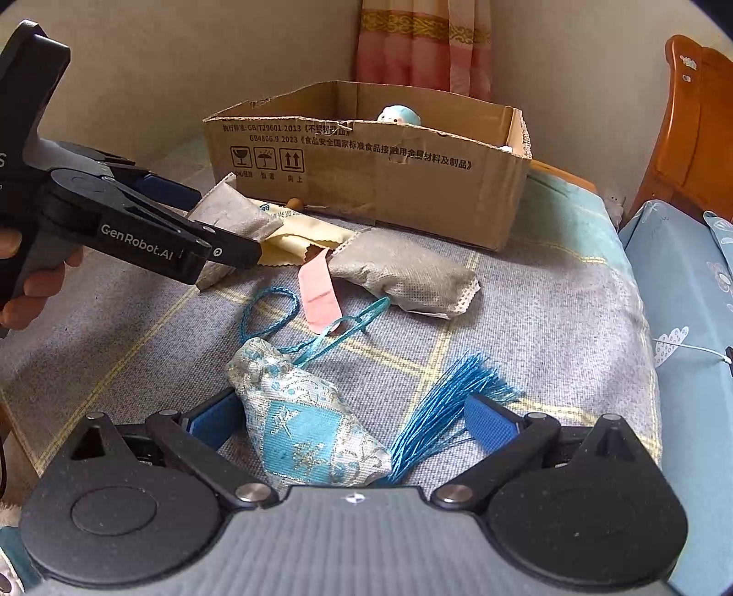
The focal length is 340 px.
How far is the point at (245, 532) to the point at (369, 77) (centimeters)? Leave out the unit.
=> 91.8
Give the depth of the point at (245, 532) relative to the camera. I need it in centimeters. Leave out the unit.
=> 5.0
Estimate how far from the lens the point at (125, 150) is. I need it in centimeters. Leave out the unit.
=> 32.6
What is the distance between the camera and the point at (406, 478) (centimeters)? Leave out the unit.
=> 12.7
What is the depth value of the point at (118, 437) (centimeters)? Leave out the unit.
=> 7.3
Guess how far the point at (387, 495) is from the lens. I need it in centimeters. Leave out the unit.
=> 6.2
Estimate the camera's range to the point at (369, 77). I need it in centimeters. Leave out the unit.
=> 71.1
How much distance separates the camera from the point at (309, 342) (centimeters)? Leave out the unit.
=> 17.3
